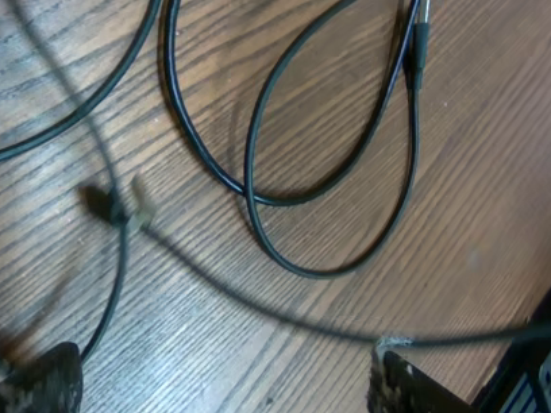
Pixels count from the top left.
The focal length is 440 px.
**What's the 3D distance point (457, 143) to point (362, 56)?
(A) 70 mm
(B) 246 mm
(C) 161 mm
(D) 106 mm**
D

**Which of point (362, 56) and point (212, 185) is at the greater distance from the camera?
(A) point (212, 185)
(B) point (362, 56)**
B

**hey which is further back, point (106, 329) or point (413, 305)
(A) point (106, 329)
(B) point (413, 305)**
B

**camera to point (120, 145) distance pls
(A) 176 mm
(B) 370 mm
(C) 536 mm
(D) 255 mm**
A

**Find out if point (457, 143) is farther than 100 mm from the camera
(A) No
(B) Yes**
B

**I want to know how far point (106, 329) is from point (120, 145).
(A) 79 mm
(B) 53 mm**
A

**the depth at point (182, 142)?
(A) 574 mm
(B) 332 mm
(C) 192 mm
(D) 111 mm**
C

